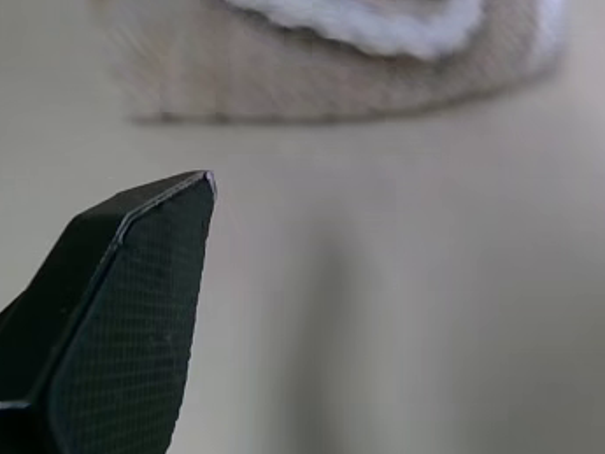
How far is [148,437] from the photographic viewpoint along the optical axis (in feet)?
0.261

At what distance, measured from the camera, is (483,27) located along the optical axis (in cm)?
17.6

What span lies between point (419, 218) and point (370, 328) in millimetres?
29

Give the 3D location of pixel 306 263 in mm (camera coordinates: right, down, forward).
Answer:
(1, 8, 149)

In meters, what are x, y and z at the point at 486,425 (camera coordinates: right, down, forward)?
(0.036, 0.039, 0.137)

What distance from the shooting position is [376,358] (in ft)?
0.465

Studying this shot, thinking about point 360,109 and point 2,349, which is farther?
point 360,109

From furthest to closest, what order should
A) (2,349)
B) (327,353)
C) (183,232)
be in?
(327,353)
(183,232)
(2,349)

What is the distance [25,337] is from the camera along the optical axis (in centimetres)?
6.5

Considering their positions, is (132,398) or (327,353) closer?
(132,398)

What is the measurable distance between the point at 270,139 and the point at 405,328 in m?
0.053

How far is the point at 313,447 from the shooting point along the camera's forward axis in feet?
0.436

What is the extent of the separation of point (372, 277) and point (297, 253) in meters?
0.017

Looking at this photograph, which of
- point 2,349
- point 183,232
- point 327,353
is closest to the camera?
point 2,349

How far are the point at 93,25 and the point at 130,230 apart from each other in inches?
4.19

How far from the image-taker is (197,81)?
0.163 metres

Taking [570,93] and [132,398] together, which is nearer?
[132,398]

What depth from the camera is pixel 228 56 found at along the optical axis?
16.4 cm

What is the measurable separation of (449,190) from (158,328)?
9.5 cm

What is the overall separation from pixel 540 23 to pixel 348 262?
0.298 feet

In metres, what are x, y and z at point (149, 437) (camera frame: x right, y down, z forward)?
(-0.016, 0.023, 0.080)

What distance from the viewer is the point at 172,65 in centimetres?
16.4

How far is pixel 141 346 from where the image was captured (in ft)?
0.255
